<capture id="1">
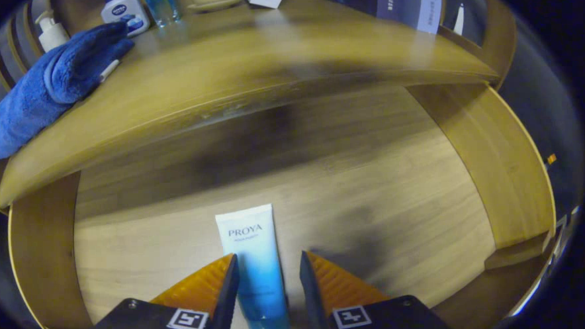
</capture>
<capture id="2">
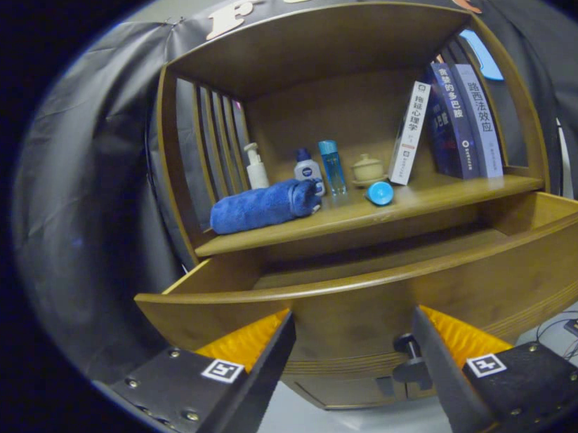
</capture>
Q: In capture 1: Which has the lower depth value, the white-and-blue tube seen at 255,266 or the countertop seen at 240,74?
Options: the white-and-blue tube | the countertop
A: the countertop
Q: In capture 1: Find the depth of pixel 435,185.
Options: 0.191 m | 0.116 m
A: 0.191 m
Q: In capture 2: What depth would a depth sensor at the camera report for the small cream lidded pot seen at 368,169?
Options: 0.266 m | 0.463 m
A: 0.463 m
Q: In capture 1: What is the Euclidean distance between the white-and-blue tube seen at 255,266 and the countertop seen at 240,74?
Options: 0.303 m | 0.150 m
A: 0.150 m
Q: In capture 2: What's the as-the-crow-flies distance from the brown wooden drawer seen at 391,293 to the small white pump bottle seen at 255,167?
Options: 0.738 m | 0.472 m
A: 0.472 m
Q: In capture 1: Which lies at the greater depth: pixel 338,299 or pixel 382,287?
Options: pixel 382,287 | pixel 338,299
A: pixel 382,287
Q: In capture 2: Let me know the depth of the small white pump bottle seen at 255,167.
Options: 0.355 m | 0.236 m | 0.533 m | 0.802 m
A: 0.533 m
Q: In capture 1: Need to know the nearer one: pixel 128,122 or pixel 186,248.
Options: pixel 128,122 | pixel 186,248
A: pixel 128,122
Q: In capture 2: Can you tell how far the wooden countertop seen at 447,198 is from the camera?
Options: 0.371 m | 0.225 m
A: 0.225 m
